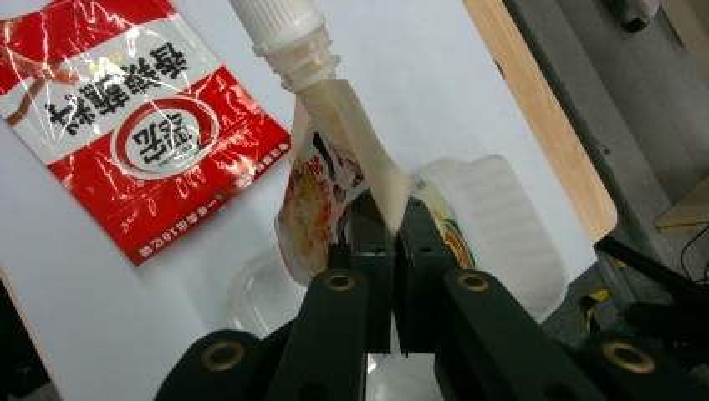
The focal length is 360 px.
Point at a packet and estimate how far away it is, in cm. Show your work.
Location: (129, 111)
Edge pixels: (51, 170), (198, 38)
Size in pixels = √((198 - 51)² + (170 - 38)²) = 198 px
Actual size ≈ 15.6 cm
Depth = focal length · actual size / size in pixels = 360 · 15.6 / 198 = 28.4 cm
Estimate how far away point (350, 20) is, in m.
0.376
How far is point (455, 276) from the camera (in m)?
0.072
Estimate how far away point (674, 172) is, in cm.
141.5
